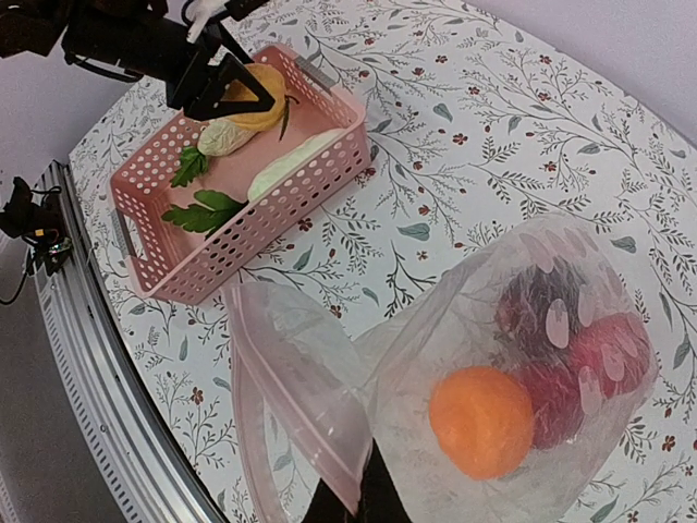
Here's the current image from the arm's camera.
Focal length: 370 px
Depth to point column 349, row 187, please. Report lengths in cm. Approx. 40.7 cm
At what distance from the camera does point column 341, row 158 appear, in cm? Approx. 36.1 cm
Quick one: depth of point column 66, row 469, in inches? Approx. 14.8 in
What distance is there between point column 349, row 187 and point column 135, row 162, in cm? Approx. 28.4 cm
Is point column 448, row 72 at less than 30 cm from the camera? No
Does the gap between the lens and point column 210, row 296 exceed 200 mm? Yes
